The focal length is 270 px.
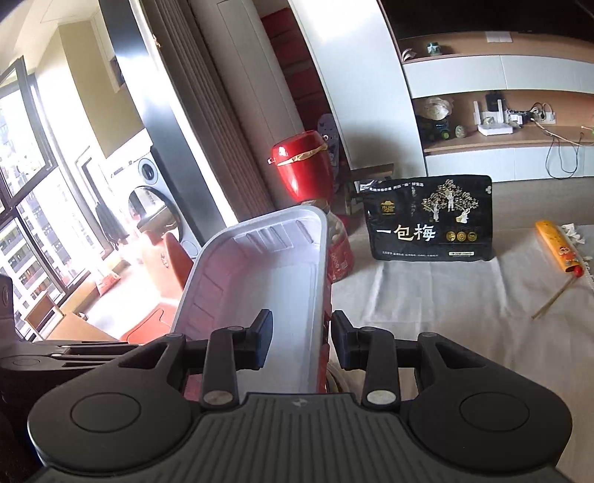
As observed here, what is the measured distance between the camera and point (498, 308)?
0.34 metres

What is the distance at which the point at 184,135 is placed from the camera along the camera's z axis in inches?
48.34

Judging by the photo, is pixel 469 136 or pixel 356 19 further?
pixel 469 136

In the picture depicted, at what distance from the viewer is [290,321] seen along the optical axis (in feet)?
0.55

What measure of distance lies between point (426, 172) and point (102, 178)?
8.182 feet

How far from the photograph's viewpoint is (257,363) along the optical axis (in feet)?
0.30

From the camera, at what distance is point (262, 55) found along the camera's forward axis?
1.26 meters

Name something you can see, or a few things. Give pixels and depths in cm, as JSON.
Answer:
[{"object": "bench", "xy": [445, 297], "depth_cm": 40.9}, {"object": "snack bag", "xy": [431, 219], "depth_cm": 45.1}]

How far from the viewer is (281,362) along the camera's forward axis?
0.15 metres

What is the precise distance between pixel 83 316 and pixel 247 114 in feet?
6.92

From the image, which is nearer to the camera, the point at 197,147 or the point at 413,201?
the point at 413,201

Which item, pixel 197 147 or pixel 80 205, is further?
pixel 80 205

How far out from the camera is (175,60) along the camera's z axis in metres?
1.05

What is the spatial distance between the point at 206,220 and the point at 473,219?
5.053 ft

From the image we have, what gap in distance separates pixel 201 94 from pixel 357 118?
871mm

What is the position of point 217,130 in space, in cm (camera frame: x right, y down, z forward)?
(-43.8, -64.0, 133.9)

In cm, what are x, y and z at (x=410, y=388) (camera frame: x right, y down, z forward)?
(13.2, 16.6, 28.4)

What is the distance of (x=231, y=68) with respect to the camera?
4.229ft
